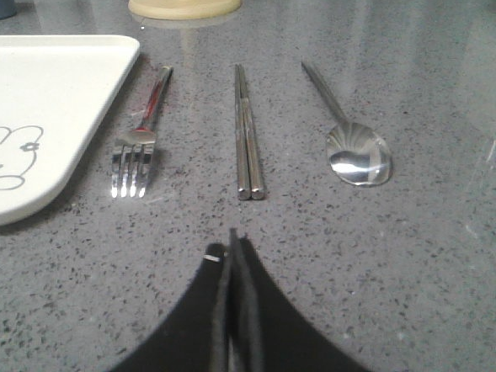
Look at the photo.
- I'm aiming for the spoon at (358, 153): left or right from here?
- Right for the spoon at (358, 153).
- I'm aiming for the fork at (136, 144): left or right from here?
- Left for the fork at (136, 144).
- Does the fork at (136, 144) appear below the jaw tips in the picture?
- No.
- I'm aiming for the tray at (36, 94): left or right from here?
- Left for the tray at (36, 94).
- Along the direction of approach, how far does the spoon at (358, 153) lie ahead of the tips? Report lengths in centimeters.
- 13.8 cm forward.
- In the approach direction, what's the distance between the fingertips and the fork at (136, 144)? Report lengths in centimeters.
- Close to 13.6 cm.
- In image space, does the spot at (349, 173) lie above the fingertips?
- Yes.
